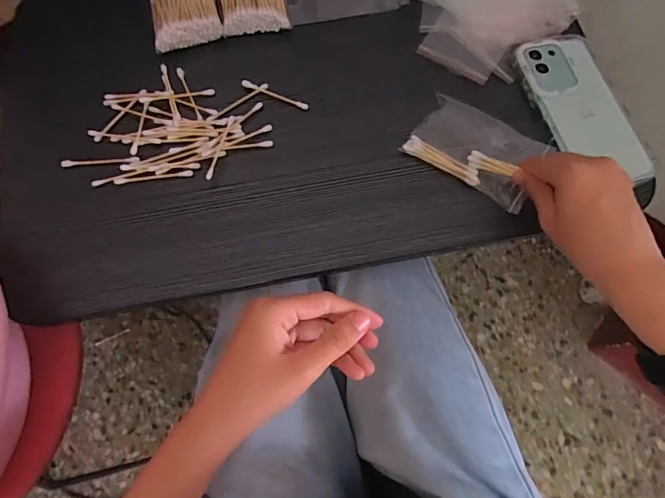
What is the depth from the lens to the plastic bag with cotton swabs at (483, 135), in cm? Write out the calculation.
Edge pixels: (411, 132), (526, 197)
Physical size across the view ≈ 12.1 cm
Size in the image = sqrt((526 - 411)^2 + (197 - 132)^2) = 132 px
Focal length ≈ 430 px
Depth = focal length * physical size / size in the image = 430 * 12.1 / 132 = 39.4 cm
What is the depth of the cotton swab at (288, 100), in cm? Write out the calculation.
Edge pixels: (241, 81), (308, 105)
Physical size across the view ≈ 6.9 cm
Size in the image = sqrt((308 - 241)^2 + (105 - 81)^2) = 71 px
Depth = focal length * physical size / size in the image = 430 * 6.9 / 71 = 41.8 cm
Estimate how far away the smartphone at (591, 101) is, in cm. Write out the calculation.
Edge pixels: (553, 38), (637, 185)
Physical size across the view ≈ 15.9 cm
Size in the image = sqrt((637 - 553)^2 + (185 - 38)^2) = 169 px
Depth = focal length * physical size / size in the image = 430 * 15.9 / 169 = 40.5 cm
